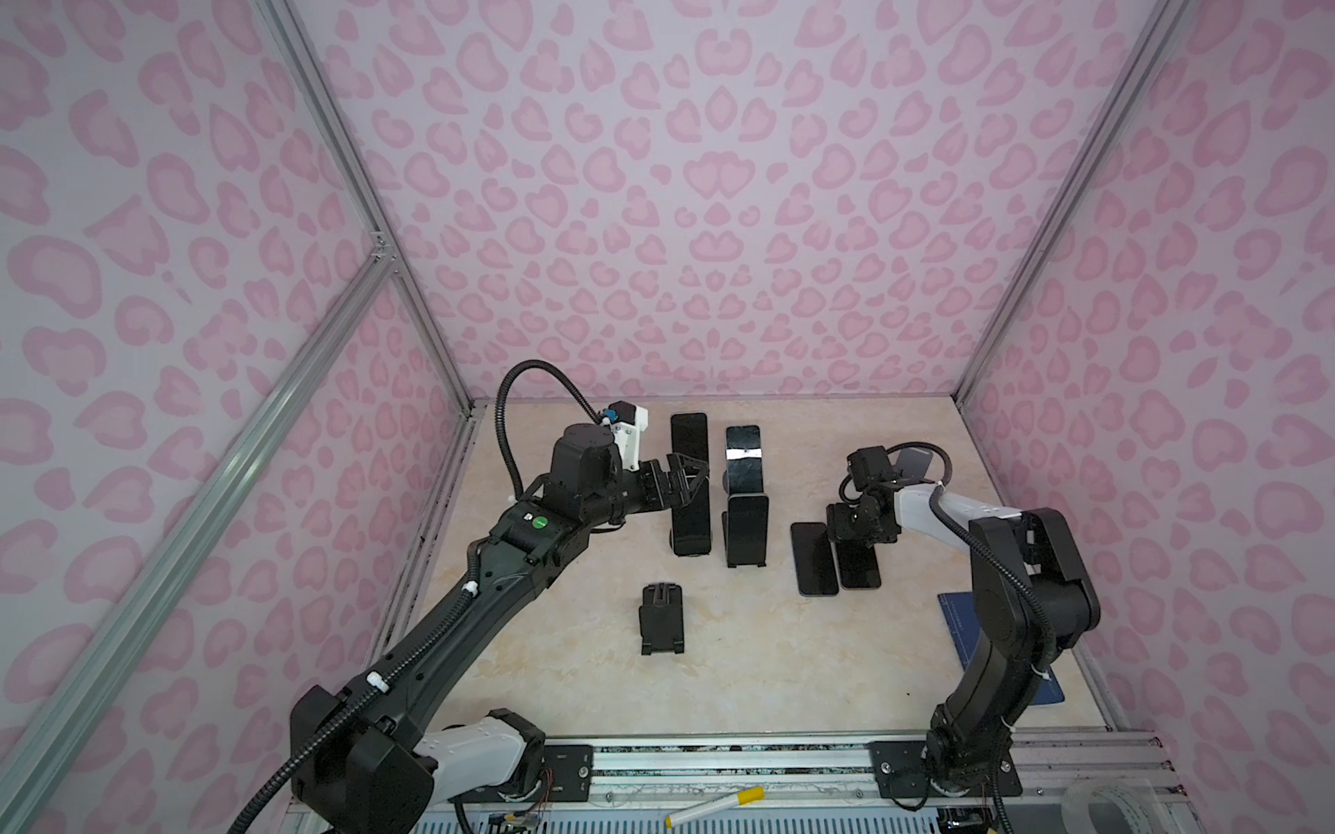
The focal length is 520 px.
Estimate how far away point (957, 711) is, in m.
0.647
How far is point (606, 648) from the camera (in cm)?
86.7
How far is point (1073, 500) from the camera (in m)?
0.940
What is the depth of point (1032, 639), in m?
0.506
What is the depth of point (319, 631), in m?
0.797
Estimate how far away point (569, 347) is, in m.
1.149
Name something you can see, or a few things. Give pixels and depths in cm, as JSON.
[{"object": "white cable coil", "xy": [1137, 797], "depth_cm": 69.2}, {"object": "aluminium base rail", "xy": [799, 785], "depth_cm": 74.0}]
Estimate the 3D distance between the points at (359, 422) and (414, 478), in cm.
19.9
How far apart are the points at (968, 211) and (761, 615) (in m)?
0.808
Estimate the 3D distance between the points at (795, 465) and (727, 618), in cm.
36.9
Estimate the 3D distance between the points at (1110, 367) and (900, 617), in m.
0.542
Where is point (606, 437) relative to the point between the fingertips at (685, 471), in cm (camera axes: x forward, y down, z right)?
-16.6, -4.7, -8.7
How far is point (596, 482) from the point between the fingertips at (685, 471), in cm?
19.4
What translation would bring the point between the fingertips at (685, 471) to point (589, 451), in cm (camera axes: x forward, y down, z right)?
-18.9, -3.1, -10.1
